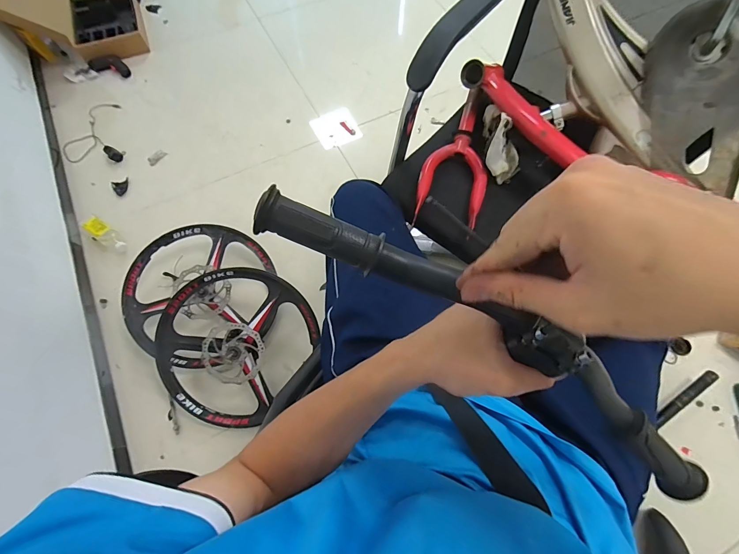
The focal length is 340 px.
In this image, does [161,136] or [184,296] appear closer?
[184,296]

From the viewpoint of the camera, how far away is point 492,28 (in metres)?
1.206

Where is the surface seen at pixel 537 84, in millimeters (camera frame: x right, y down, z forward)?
(660, -761, 1357)

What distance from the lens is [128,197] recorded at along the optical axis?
1222mm

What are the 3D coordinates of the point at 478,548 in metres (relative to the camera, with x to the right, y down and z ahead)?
(0.082, 0.205, 0.260)

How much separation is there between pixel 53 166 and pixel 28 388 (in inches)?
36.51

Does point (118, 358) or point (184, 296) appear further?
point (118, 358)

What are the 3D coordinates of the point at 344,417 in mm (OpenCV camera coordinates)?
(-22, 122, 300)

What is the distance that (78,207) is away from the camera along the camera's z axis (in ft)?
3.945

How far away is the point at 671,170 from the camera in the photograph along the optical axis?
1.812 ft

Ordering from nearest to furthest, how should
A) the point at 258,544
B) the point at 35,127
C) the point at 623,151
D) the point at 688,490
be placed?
the point at 258,544
the point at 688,490
the point at 623,151
the point at 35,127

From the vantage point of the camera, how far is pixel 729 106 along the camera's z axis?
52.2cm

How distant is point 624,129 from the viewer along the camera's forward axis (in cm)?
57.3

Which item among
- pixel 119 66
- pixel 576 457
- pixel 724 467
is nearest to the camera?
pixel 576 457

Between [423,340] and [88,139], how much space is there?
5.397 feet

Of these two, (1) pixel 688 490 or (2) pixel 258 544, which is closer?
(2) pixel 258 544

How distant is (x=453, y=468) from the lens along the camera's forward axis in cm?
34.6

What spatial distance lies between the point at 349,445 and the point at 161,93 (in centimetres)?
169.5

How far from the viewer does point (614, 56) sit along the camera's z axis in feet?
1.900

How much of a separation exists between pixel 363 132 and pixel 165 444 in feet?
3.948

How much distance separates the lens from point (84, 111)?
1.370 metres

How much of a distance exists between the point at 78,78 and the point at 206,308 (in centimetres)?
129.4

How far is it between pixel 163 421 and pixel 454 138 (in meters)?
1.014
